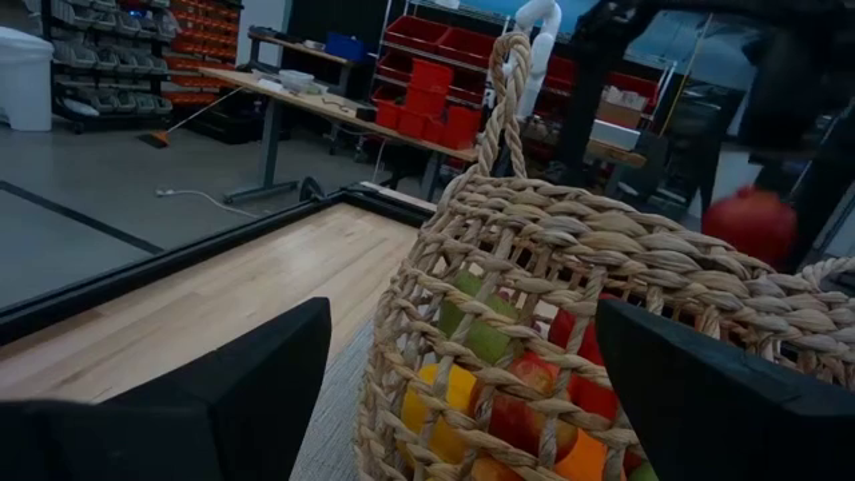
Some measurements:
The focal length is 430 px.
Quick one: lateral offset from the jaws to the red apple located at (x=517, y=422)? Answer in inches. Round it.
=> Best guess: 1 in to the right.
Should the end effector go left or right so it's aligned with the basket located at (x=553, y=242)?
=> For the basket located at (x=553, y=242), it's right.
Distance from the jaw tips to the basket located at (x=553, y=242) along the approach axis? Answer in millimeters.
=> 79 mm.
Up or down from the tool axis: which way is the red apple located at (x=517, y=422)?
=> For pointing at the red apple located at (x=517, y=422), the required vertical shift in the end effector's frame is down.
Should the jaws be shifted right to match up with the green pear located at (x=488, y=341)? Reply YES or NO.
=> YES
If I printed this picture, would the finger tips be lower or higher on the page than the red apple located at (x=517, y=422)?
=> In the picture, the finger tips appear higher than the red apple located at (x=517, y=422).
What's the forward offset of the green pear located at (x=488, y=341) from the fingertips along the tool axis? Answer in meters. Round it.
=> Around 0.07 m forward.
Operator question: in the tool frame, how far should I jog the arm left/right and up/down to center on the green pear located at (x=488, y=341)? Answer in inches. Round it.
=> It's 1 in to the right and 2 in down.
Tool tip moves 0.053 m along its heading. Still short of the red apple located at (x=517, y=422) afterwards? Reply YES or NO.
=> NO
